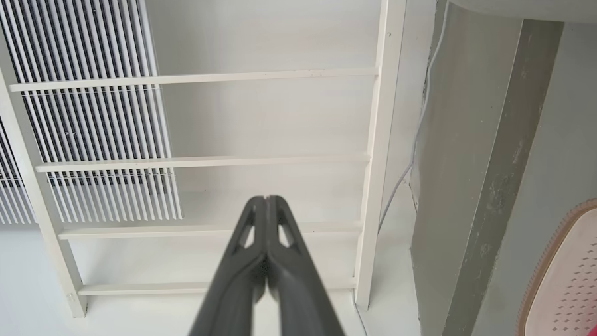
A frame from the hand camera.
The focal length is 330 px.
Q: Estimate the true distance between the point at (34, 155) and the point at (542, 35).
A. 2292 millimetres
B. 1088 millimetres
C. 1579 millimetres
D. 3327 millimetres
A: B
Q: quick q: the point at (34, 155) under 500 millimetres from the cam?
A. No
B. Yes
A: A
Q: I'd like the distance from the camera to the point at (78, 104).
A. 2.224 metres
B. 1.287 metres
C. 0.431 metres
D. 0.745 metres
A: D
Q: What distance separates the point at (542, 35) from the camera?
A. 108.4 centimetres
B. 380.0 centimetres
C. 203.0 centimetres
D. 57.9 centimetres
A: D
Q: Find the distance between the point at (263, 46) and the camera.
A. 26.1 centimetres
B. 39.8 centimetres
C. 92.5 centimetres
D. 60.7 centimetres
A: C
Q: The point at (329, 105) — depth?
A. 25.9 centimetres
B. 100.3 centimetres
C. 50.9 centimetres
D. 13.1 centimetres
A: B
